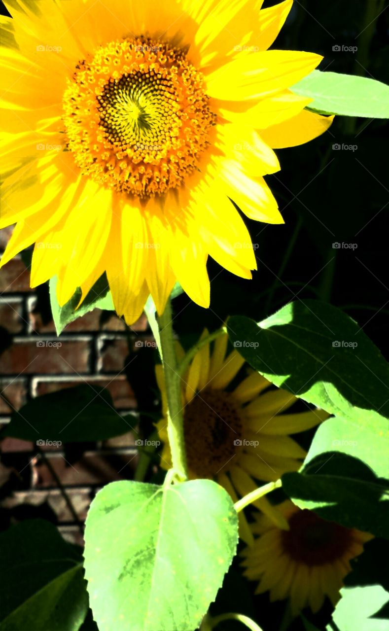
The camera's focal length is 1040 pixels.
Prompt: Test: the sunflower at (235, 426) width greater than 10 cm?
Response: Yes

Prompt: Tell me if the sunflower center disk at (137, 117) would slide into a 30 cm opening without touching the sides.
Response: Yes

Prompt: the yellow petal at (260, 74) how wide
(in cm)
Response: Roughly 3.6 cm

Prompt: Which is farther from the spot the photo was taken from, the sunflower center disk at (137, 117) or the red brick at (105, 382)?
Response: The red brick

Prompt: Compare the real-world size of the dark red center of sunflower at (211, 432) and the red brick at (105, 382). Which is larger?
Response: The red brick

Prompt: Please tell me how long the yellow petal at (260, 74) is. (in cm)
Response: Roughly 9.9 cm

